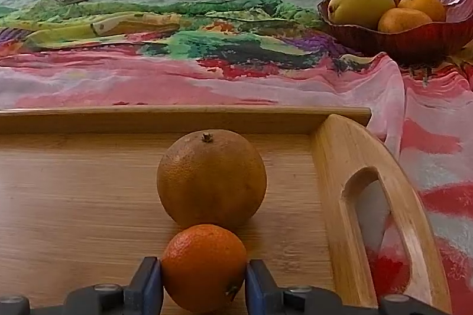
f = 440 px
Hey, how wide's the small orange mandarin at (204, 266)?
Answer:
2.7 cm or so.
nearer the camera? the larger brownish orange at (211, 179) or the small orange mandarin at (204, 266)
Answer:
The closer one is the small orange mandarin.
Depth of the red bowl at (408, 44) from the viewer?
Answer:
Depth: 40.5 cm.
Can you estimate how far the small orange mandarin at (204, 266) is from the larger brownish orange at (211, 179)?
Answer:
roughly 6.3 cm
